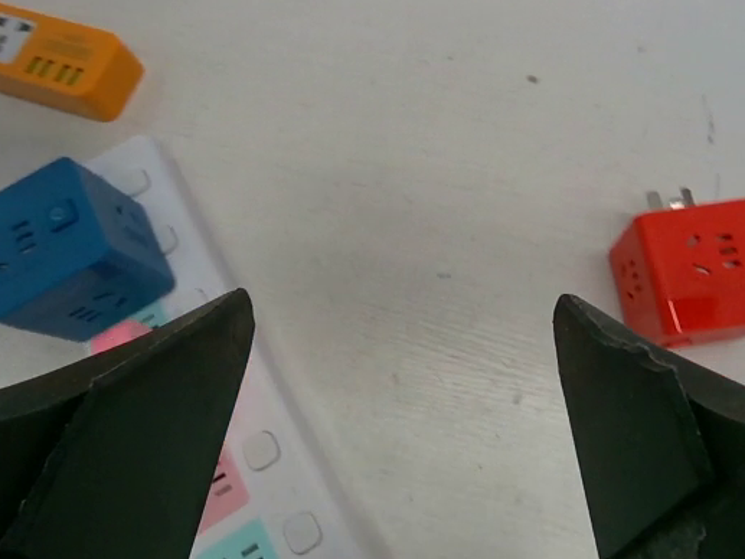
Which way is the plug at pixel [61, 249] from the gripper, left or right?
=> left
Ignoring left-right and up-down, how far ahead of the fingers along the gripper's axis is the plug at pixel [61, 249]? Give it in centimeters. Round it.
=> 7cm
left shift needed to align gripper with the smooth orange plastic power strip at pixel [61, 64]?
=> yes
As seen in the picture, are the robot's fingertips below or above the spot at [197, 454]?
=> above
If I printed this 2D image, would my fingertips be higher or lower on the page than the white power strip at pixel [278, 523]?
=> higher
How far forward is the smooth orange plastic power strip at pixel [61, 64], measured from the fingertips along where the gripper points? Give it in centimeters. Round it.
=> 23cm
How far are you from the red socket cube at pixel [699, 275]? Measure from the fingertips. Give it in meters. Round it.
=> 0.17m
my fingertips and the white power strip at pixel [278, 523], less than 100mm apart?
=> no
